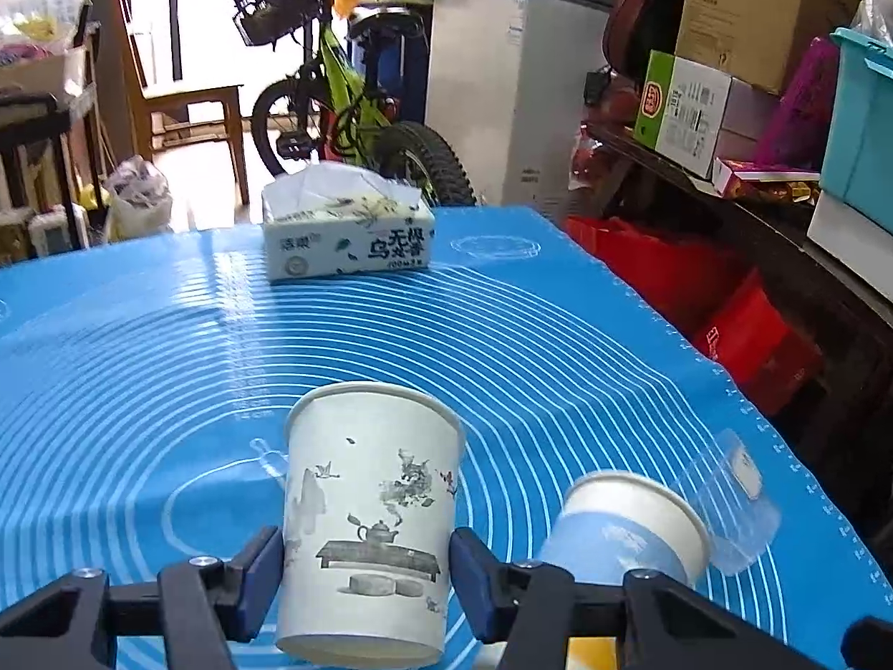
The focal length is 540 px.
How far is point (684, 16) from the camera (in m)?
0.714
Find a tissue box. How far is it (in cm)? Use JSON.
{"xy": [331, 218], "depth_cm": 38.5}
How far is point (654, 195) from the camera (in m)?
1.044
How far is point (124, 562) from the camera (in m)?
0.220
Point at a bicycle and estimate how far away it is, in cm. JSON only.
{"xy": [354, 115], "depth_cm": 93.1}
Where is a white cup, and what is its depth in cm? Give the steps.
Position in the image: (374, 451)
Endpoints: (352, 667), (380, 383)
Apparent span = √((380 - 352)² + (667 - 383)²) = 285 px
Physical span ≈ 8.5 cm
Depth = focal length · physical span / apparent span = 540 · 8.5 / 285 = 16.1 cm
